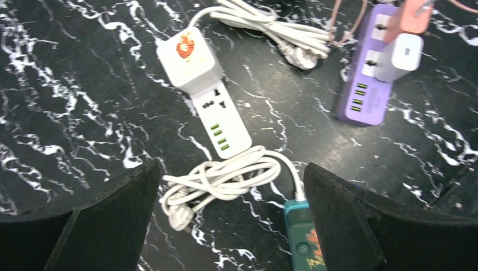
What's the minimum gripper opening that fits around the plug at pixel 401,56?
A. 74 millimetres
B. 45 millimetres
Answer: B
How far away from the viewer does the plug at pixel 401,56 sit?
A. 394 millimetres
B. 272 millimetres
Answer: B
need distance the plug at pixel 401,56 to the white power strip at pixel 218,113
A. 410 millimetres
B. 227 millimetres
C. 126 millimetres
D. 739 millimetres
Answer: B
